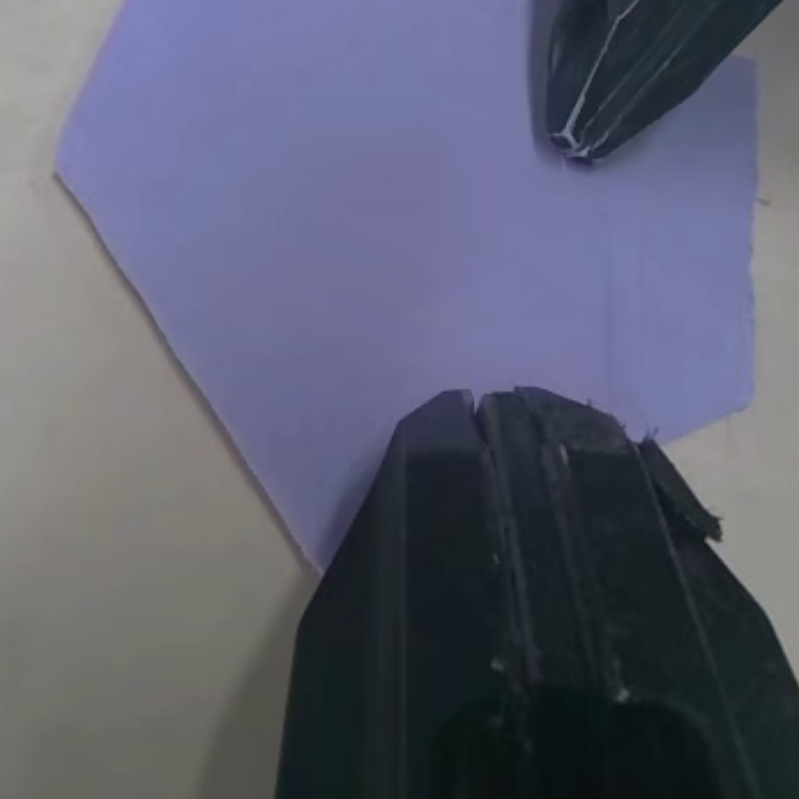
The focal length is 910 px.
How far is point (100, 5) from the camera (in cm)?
11.2
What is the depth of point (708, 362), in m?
0.113
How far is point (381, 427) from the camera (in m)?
0.092
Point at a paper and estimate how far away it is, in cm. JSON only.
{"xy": [302, 157], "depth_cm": 10.6}
